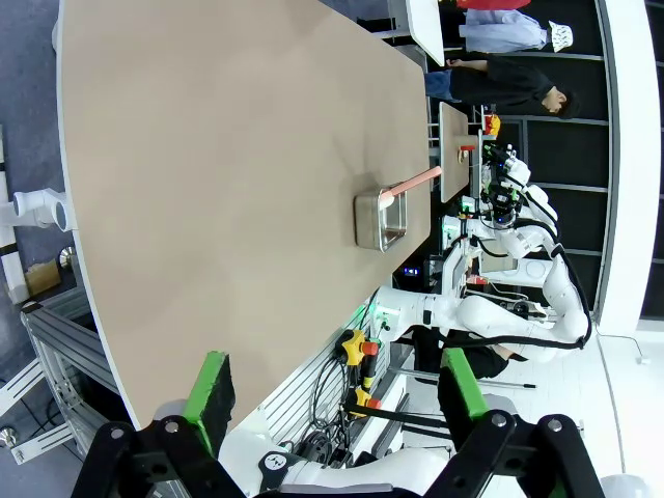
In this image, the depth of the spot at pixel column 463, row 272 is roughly 284 cm.
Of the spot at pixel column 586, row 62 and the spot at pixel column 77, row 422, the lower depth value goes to the spot at pixel column 77, row 422.
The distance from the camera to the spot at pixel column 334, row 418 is 104 cm.
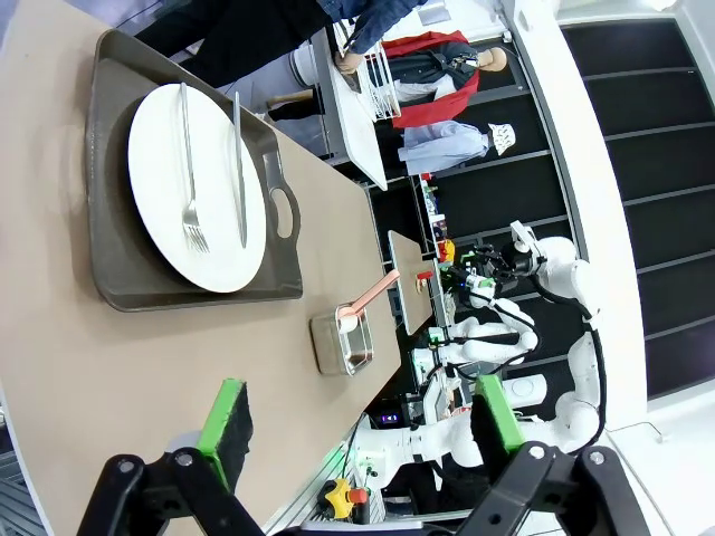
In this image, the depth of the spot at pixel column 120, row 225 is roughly 33 cm.
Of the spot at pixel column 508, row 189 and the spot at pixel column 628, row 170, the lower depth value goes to the spot at pixel column 628, row 170.
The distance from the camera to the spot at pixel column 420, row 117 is 253 cm.
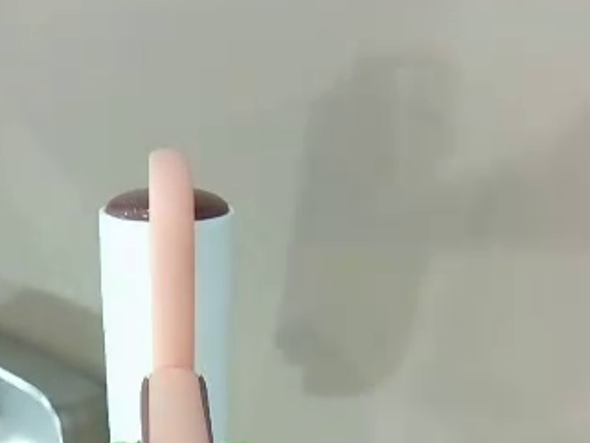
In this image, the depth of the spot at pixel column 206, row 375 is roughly 21 cm.
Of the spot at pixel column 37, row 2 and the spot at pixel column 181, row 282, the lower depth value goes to the spot at pixel column 181, row 282.
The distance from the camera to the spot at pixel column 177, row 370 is 18 cm.
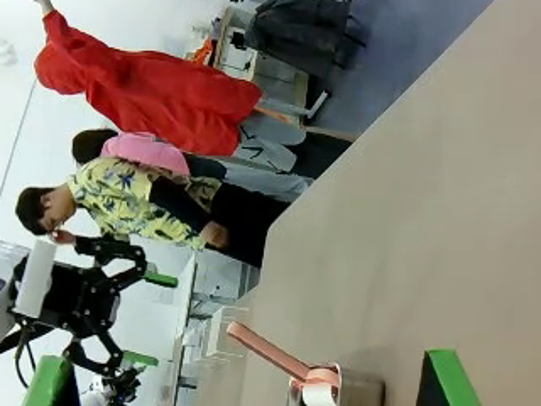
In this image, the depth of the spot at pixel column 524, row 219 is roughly 47 cm.
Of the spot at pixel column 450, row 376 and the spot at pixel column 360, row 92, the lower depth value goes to the spot at pixel column 450, row 376.
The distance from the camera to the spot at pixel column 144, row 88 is 242 cm.
